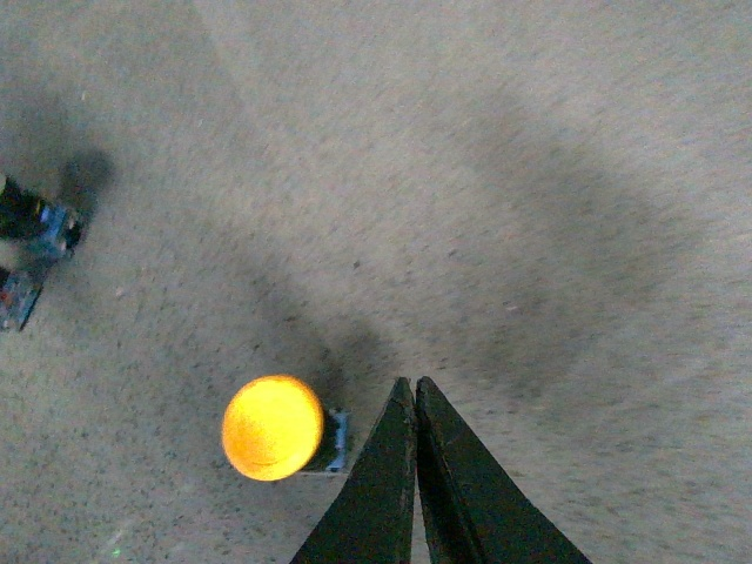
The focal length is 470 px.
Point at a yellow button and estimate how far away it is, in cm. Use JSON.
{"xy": [273, 429], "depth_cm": 16.7}
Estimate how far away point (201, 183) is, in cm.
32.3
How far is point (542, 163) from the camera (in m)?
0.30
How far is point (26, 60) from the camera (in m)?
0.40
